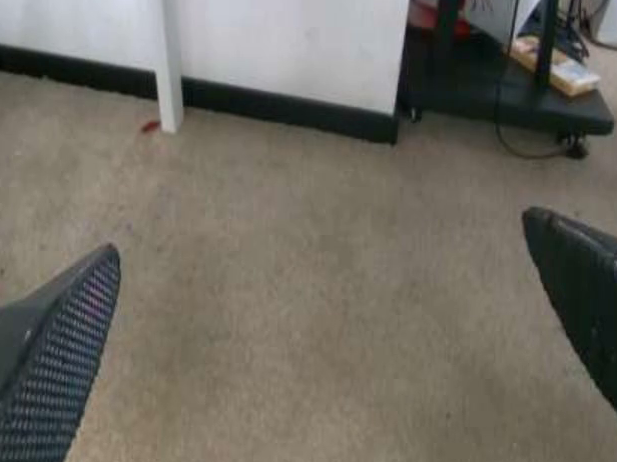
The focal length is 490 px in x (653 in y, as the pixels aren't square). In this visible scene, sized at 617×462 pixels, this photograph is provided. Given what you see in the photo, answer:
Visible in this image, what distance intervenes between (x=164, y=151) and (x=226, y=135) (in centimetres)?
12.0

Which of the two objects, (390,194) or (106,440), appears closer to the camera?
(106,440)

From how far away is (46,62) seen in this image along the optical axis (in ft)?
3.204

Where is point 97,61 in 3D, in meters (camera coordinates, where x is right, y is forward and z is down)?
(-0.434, 0.964, -0.261)

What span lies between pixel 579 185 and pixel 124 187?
816mm

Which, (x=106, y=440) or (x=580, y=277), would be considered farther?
(x=106, y=440)

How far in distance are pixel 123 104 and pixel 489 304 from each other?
0.731 m

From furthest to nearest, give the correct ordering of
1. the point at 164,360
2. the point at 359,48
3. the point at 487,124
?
1. the point at 487,124
2. the point at 359,48
3. the point at 164,360

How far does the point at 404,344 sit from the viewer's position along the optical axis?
645 mm

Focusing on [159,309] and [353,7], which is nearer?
[159,309]

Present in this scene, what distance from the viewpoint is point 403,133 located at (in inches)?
38.48

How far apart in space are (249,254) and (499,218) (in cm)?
42.3

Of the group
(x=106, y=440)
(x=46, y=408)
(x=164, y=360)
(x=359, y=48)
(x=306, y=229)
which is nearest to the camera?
(x=46, y=408)

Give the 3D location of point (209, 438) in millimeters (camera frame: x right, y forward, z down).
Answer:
(-108, 535, 172)

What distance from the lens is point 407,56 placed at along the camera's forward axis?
3.352ft

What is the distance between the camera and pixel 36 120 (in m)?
0.898

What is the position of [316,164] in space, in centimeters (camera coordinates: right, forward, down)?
(1.3, 88.2, -8.9)

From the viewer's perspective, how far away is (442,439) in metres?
0.565

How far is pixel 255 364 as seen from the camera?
60.3cm

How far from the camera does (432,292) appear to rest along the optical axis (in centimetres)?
71.1

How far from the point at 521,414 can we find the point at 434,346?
114mm

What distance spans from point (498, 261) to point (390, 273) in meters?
0.175

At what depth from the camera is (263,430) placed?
1.796 feet
